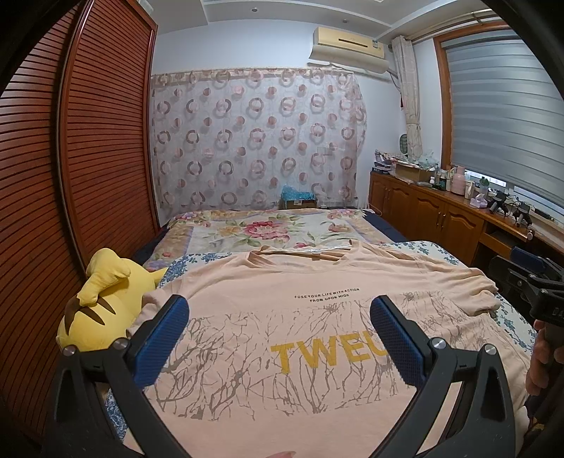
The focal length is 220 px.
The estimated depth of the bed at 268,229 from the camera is 1.29 m.
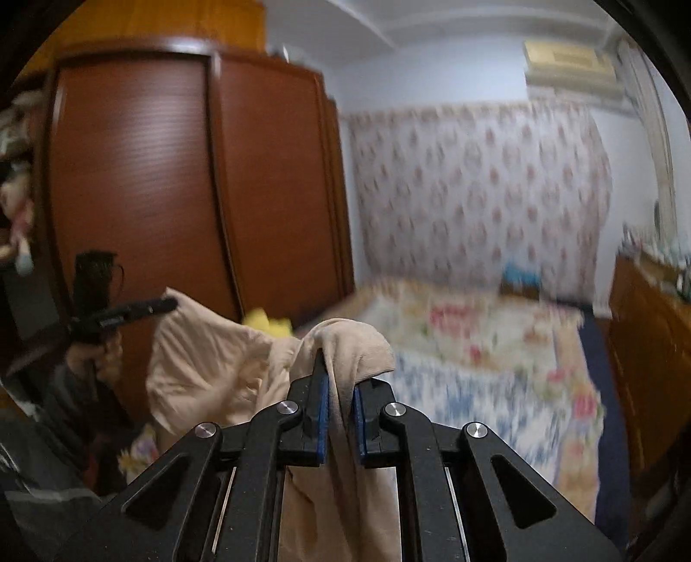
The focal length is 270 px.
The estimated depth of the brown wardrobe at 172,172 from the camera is 0.77 m.
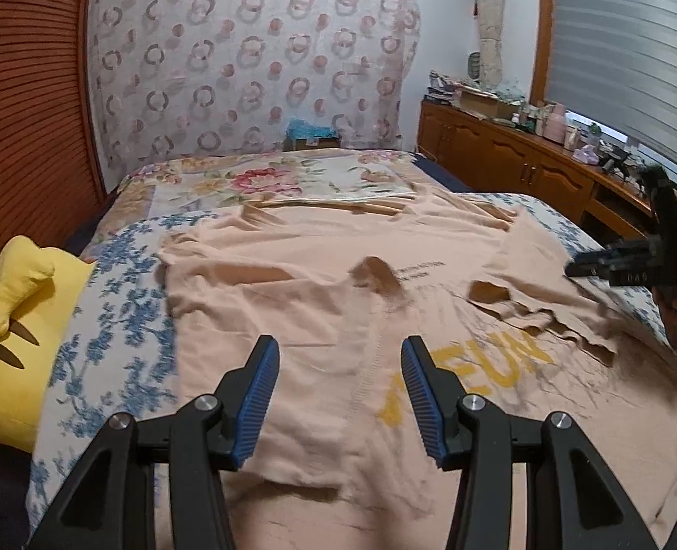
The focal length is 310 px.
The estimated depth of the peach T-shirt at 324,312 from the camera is 0.23 m.
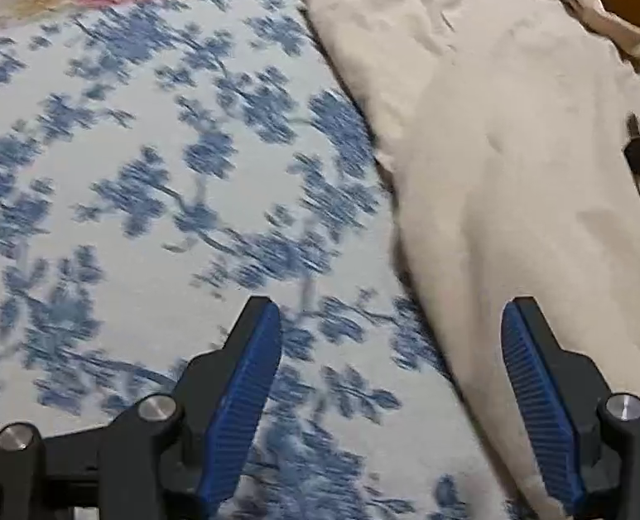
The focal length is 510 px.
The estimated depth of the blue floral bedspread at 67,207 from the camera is 0.20 m.
